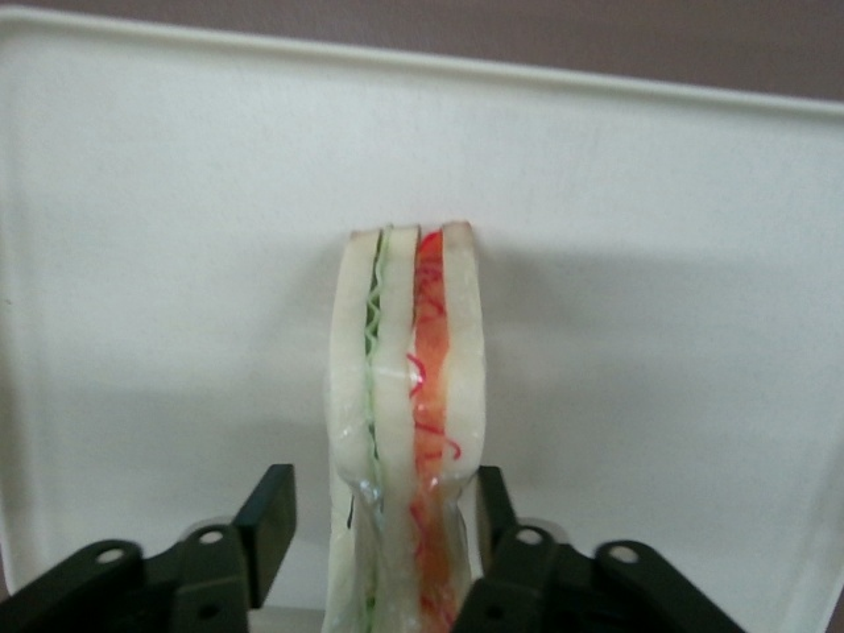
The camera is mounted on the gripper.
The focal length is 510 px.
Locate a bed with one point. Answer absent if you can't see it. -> absent
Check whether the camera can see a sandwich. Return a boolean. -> true
